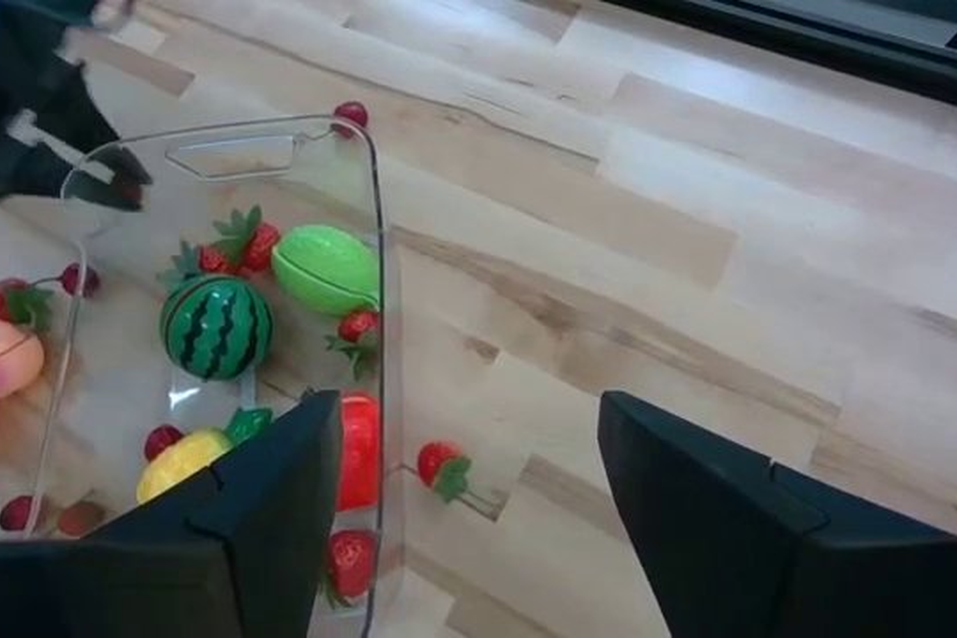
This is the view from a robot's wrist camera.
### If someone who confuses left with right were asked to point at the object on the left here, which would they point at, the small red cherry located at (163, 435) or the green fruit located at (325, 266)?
The green fruit

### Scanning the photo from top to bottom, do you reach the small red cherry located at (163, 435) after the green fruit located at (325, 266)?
Yes

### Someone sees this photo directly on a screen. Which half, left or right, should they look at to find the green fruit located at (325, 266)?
Left

